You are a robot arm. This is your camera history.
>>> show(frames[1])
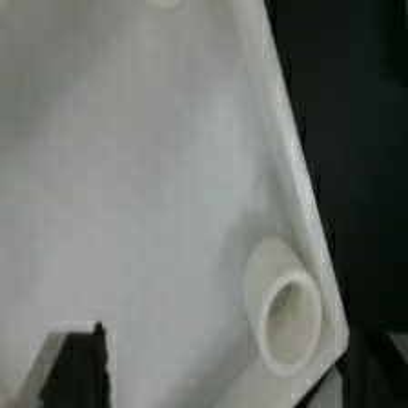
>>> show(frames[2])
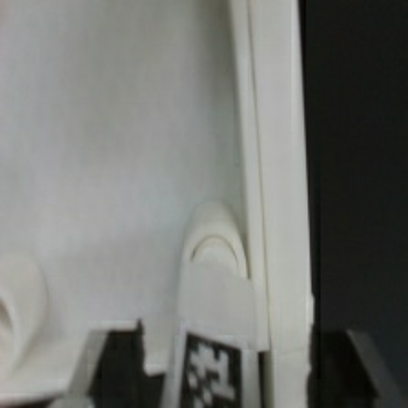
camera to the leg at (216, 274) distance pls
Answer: 9.4 centimetres.
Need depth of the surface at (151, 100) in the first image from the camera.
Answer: Maybe 13.8 centimetres.
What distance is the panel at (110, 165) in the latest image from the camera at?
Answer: About 15.7 centimetres from the camera.
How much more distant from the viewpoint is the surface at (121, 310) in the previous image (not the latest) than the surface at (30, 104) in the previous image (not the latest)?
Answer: By about 2.3 centimetres.
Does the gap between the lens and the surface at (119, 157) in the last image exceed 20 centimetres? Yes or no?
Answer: No.
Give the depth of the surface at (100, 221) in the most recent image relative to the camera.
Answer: Its depth is about 16.1 centimetres.
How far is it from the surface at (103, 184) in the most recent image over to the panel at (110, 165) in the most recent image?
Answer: The distance is about 0.8 centimetres.
